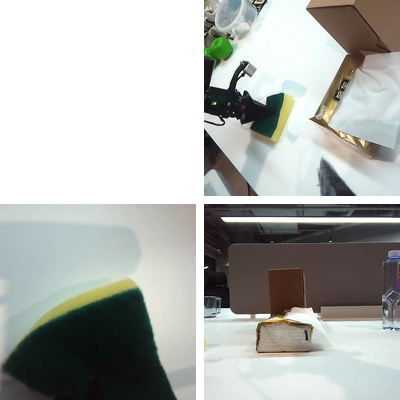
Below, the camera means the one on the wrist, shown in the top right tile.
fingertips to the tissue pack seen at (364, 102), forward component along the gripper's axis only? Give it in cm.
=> 20.3 cm
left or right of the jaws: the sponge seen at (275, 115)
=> right
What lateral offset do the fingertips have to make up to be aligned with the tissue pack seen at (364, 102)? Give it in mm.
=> right: 141 mm
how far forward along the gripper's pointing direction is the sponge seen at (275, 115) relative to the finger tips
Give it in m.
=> 0.324 m
